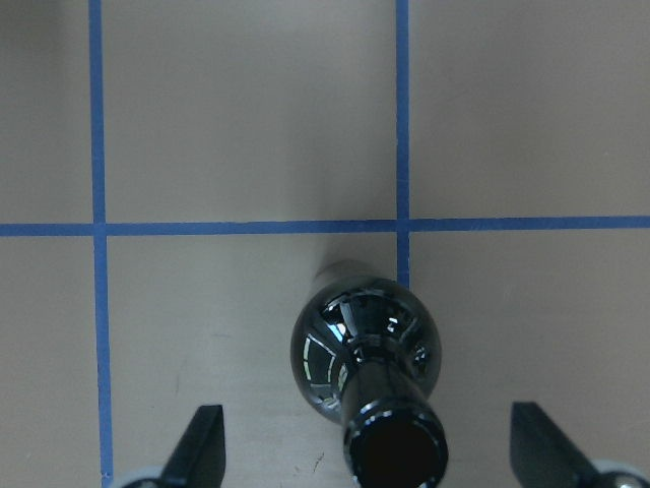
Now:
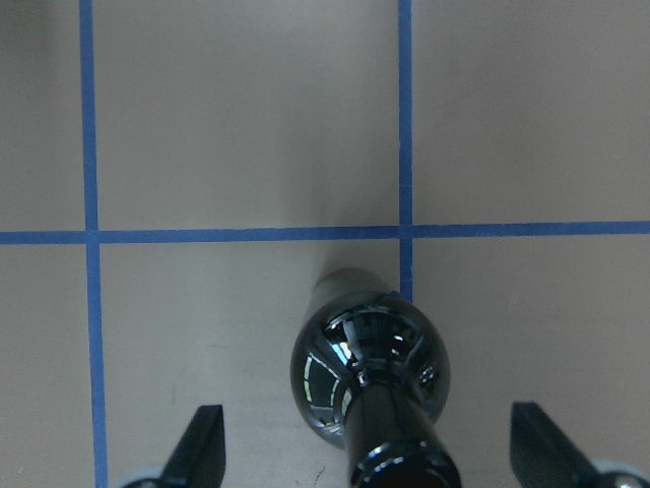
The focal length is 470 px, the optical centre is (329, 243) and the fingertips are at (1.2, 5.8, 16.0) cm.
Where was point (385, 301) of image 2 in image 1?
[381, 285]
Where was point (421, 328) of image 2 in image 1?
[415, 312]
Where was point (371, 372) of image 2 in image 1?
[366, 349]
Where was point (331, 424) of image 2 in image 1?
[329, 399]
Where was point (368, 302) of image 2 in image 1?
[364, 285]
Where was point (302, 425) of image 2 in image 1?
[301, 411]
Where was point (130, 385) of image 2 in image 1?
[135, 373]
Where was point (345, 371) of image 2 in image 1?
[341, 348]
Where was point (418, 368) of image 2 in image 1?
[411, 348]
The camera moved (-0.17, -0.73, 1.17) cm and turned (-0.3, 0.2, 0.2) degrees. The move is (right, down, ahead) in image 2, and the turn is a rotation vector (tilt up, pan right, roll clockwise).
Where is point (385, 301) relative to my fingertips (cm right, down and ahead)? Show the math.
Match in image 1: (381, 285)
Lens distortion: small
Corrected for the turn = (381, 285) rotated by (0.3, -0.2, -0.2) degrees = (379, 282)
Parallax in y = 282 - 301 = -19 px
Pixels from centre = 282 - 243 = 39 px
Depth = (focal length * move down - pixels from centre * move ahead) / parallax = (470 * (-0.73) - 39 * 1.17) / (-19) = (-343.1 - 45.63) / (-19) = -388.73 / (-19) = 20.5 cm
Right of the camera = (x - centre x) * depth / focal length = (385 - 329) * 20.5 / 470 = 2.4 cm
Down from the camera = (y - centre y) * depth / focal length = (301 - 243) * 20.5 / 470 = 2.5 cm
Offset = (right, down, depth) - fingertips = (2.4, 2.5, 20.5) - (1.2, 5.8, 16.0) = (1.2, -3.3, 4.5) cm
Would the fingertips close on that exact spot? no
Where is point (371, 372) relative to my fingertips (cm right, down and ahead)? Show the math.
Match in image 1: (366, 349)
Lens distortion: small
Corrected for the turn = (366, 349) rotated by (0.3, -0.2, -0.2) degrees = (365, 346)
Parallax in y = 346 - 372 = -26 px
Pixels from centre = 346 - 243 = 103 px
Depth = (focal length * move down - pixels from centre * move ahead) / parallax = (470 * (-0.73) - 103 * 1.17) / (-26) = (-343.1 - 120.51) / (-26) = -463.61 / (-26) = 17.8 cm
Right of the camera = (x - centre x) * depth / focal length = (371 - 329) * 17.8 / 470 = 1.6 cm
Down from the camera = (y - centre y) * depth / focal length = (372 - 243) * 17.8 / 470 = 4.9 cm
Offset = (right, down, depth) - fingertips = (1.6, 4.9, 17.8) - (1.2, 5.8, 16.0) = (0.4, -0.9, 1.8) cm
Would the fingertips close on that exact spot? no
